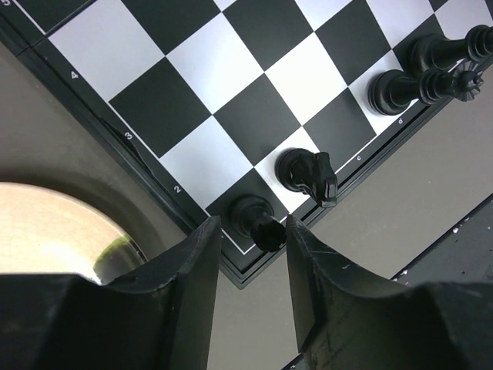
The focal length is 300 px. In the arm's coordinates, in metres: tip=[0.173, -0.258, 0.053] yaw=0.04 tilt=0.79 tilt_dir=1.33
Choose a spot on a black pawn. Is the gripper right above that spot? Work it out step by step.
Black pawn: pixel (263, 223)
Going straight down, the gripper lands at: (252, 224)
Error right in the image: about 0.000 m
Error up in the image: about 0.004 m
Image right, in the arm's axes = (cos(yaw), sin(yaw)) = (cos(0.04), sin(0.04)) = (0.999, 0.040)
Image up, in the arm's axes = (-sin(yaw), cos(yaw)) = (-0.040, 0.999)
Move = error right * image right + error up * image up = 0.000 * (0.999, 0.040) + 0.004 * (-0.040, 0.999) = (0.000, 0.004) m
Goal = tip + move = (0.173, -0.258) + (0.000, 0.004) = (0.173, -0.254) m
Distance to move = sqrt(0.000^2 + 0.004^2) = 0.004 m
Lined up (within 0.02 m)? 0.004 < 0.02, so yes
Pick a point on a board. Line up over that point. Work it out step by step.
Board: pixel (212, 86)
Going straight down, the gripper lands at: (252, 224)
Error right in the image: about -0.016 m
Error up in the image: about 0.069 m
Image right, in the arm's axes = (cos(yaw), sin(yaw)) = (cos(0.04), sin(0.04)) = (0.999, 0.040)
Image up, in the arm's axes = (-sin(yaw), cos(yaw)) = (-0.040, 0.999)
Move = error right * image right + error up * image up = -0.016 * (0.999, 0.040) + 0.069 * (-0.040, 0.999) = (-0.019, 0.068) m
Goal = tip + move = (0.173, -0.258) + (-0.019, 0.068) = (0.154, -0.190) m
Distance to move = sqrt((-0.019)^2 + 0.068^2) = 0.071 m
Lined up already (within 0.02 m)? 0.071 >= 0.02, so no
